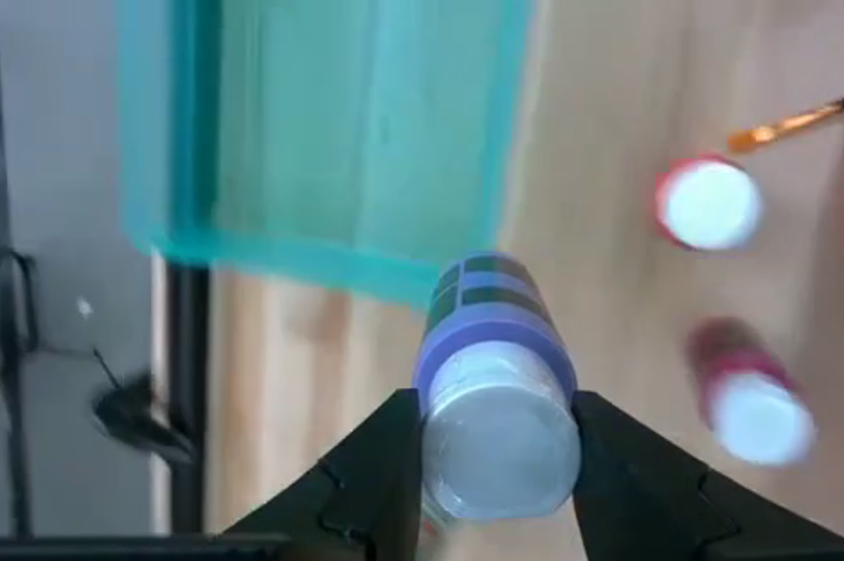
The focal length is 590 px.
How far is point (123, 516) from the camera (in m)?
1.61
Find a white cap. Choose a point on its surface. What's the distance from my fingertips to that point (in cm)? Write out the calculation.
Where the fingertips would meet: at (497, 430), depth ~ 11.0 cm
White cap: at (760, 421), depth ~ 19.1 cm
Forward = object depth - fingertip depth = 19.1 - 11.0 = 8.1 cm
Right of the fingertips ~ 9.4 cm
Down from the fingertips ~ 1.2 cm
Total distance = sqrt(forward**2 + right**2 + down**2) = sqrt(8.1**2 + 9.4**2 + 1.2**2) = 12.5 cm
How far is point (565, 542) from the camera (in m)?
0.33
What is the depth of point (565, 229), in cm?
29.1
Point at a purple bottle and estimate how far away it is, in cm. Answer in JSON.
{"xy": [493, 367], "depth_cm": 9.6}
